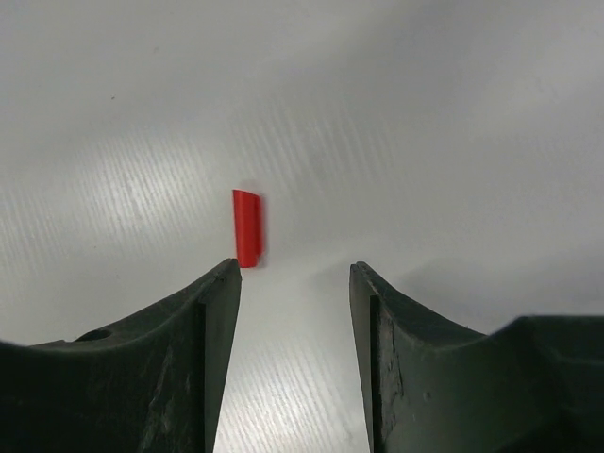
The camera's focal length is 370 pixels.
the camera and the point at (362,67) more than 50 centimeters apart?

no

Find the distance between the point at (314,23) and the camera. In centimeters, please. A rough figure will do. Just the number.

20

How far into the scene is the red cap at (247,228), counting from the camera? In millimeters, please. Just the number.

197

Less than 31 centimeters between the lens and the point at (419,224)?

yes

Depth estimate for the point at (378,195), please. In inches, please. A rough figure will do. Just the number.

8

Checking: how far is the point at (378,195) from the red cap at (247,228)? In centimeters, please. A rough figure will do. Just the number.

7

